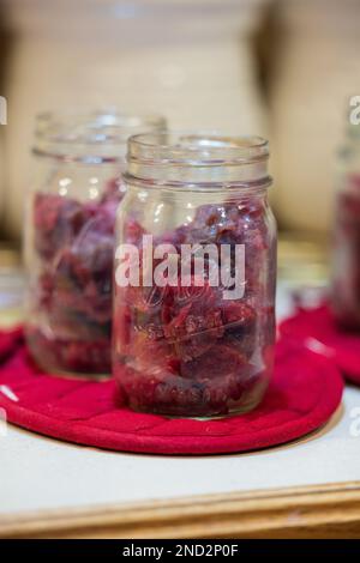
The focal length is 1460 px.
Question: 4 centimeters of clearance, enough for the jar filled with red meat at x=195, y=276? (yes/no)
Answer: No.

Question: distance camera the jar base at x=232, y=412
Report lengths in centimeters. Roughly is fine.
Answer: 71 centimeters.

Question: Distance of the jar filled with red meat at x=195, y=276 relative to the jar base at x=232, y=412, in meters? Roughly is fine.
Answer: 0.07 meters.

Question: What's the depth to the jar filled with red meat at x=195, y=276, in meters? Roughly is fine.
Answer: 0.69 meters.

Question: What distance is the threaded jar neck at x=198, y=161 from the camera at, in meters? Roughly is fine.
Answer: 0.70 meters.

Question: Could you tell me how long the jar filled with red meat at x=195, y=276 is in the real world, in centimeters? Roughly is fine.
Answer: 14 centimeters.

